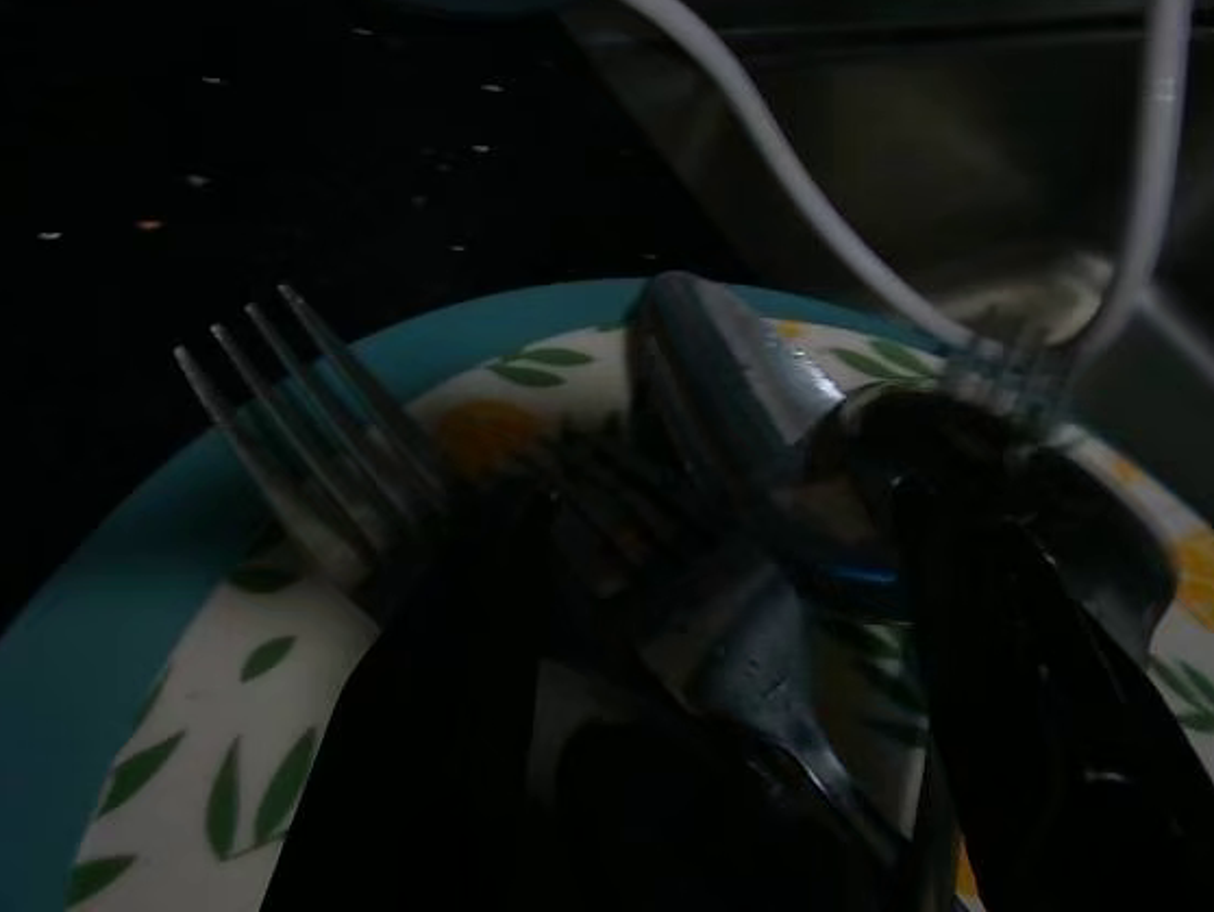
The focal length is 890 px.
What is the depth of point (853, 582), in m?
0.112
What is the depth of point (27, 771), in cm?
9.5
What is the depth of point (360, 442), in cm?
11.6
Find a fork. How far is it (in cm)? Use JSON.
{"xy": [347, 475], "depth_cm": 11.2}
